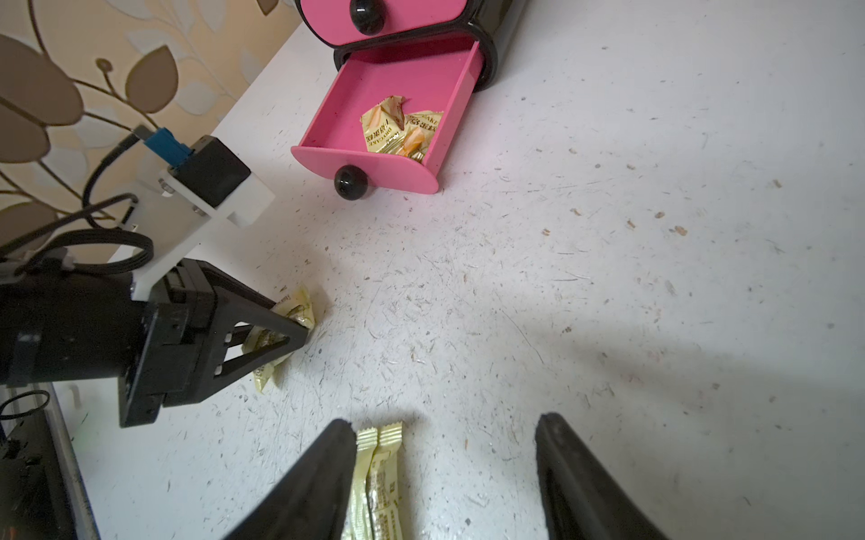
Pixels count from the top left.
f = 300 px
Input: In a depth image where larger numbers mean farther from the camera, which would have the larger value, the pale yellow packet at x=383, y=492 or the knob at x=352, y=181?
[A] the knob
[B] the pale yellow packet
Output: A
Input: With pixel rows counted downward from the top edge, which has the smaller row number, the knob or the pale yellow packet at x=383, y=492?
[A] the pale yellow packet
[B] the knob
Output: B
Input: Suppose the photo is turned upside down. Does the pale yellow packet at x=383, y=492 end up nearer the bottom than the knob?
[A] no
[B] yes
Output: A
